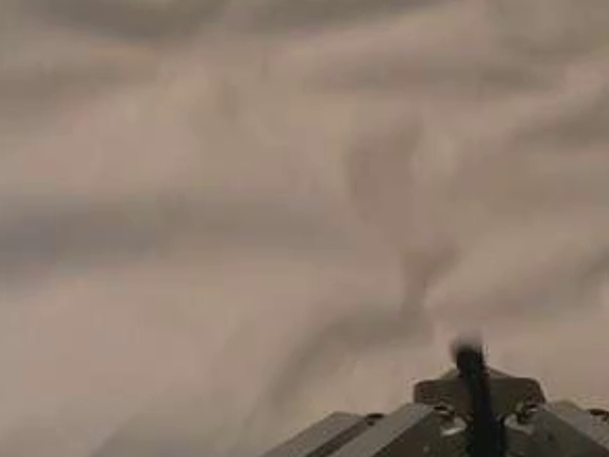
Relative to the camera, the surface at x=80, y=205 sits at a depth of 0.26m.
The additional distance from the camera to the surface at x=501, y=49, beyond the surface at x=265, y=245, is 0.23m.
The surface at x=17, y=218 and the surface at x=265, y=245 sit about 0.08m from each other.
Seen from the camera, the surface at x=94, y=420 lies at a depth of 0.22m.
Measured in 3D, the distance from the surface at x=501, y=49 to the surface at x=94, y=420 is 0.39m.
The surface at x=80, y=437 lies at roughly 0.21m from the camera.
